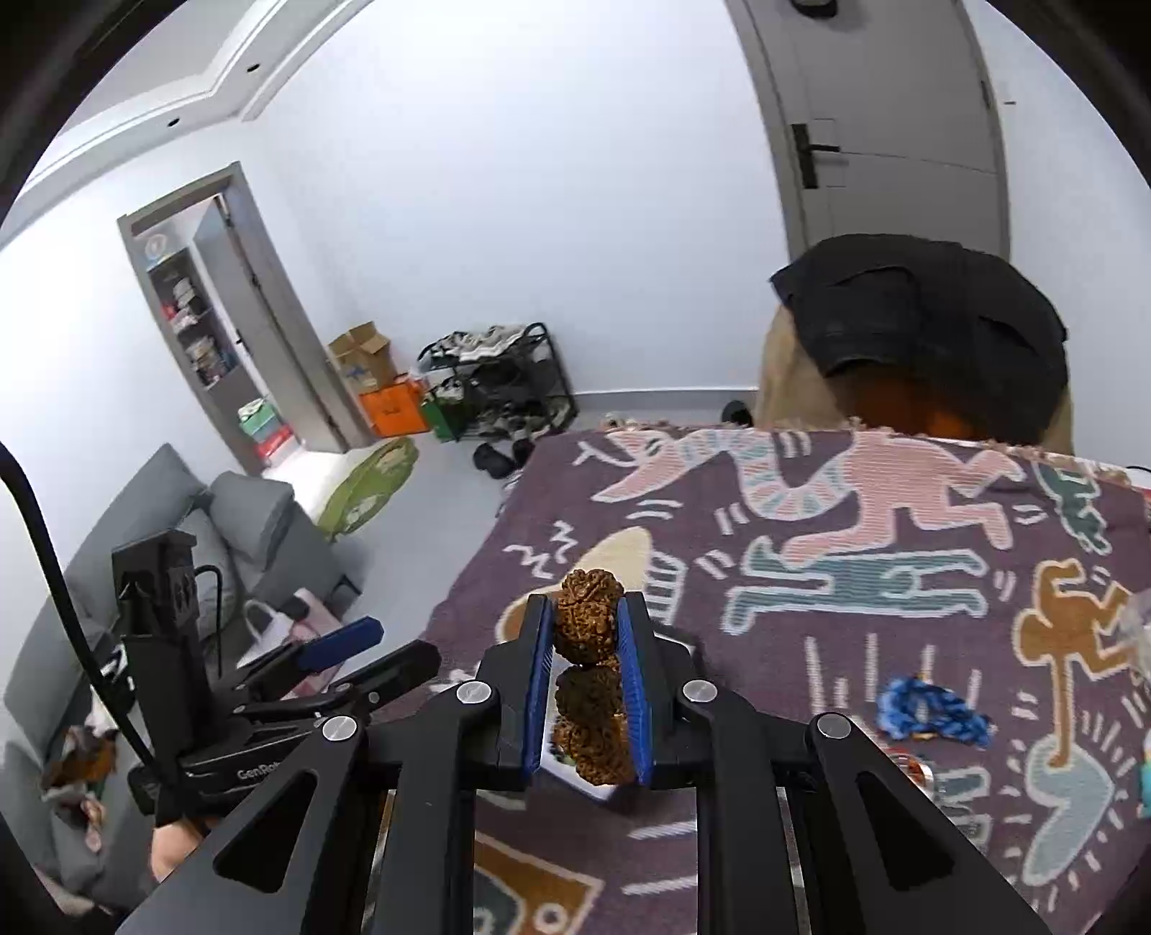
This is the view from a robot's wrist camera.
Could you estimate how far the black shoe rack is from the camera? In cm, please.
183.4
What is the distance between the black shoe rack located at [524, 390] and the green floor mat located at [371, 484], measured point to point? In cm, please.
103.1
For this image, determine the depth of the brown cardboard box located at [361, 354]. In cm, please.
215.4
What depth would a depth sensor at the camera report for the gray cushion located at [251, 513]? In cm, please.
122.9
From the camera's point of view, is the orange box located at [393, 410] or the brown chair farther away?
orange box
